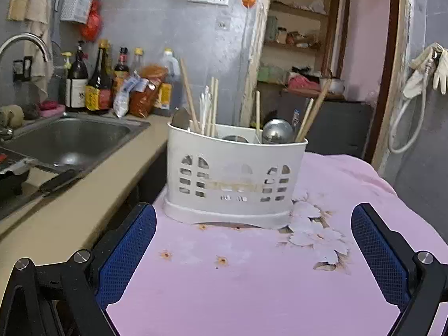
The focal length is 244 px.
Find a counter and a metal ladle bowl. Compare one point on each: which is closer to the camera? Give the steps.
Counter: at (52, 226), depth ≈ 20.8 cm
Metal ladle bowl: at (277, 132), depth ≈ 30.5 cm
Compare the depths: 20.8 < 30.5
Closer to the camera: counter
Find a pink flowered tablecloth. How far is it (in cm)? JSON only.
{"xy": [251, 297], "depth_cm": 20.0}
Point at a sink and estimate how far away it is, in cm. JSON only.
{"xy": [68, 139], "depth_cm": 64.2}
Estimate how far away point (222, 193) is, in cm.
29.9
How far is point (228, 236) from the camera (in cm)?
29.3
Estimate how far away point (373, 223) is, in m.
0.087
